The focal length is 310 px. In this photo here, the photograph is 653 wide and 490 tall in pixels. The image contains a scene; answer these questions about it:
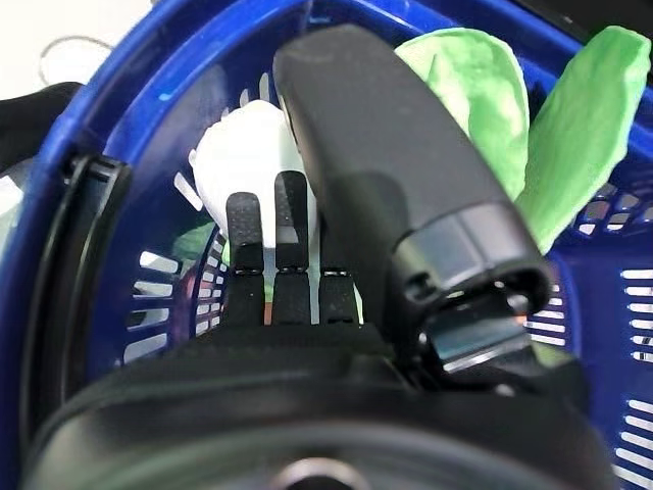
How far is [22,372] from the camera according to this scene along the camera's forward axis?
0.327 ft

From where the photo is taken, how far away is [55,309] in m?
0.107

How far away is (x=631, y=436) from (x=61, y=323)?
0.394 m

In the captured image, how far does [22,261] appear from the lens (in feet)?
0.329

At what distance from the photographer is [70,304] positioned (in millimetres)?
109

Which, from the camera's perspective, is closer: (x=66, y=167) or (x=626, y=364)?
(x=66, y=167)

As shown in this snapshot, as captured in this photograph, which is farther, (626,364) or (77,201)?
(626,364)

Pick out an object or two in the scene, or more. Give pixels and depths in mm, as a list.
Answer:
- white vegetable [250, 153]: 141 mm

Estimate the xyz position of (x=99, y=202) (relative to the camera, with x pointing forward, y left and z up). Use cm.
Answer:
(11.4, 8.3, 1.4)

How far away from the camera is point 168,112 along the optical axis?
0.459ft

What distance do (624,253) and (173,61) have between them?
1.256 ft

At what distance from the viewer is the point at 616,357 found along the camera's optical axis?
277mm

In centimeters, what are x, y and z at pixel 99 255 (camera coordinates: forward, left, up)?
(11.4, 8.3, -0.6)

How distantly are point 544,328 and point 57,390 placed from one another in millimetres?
398

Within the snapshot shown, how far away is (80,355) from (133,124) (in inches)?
3.71

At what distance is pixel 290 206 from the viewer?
124 mm

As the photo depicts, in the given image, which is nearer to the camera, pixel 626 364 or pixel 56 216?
pixel 56 216

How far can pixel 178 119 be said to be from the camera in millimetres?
145
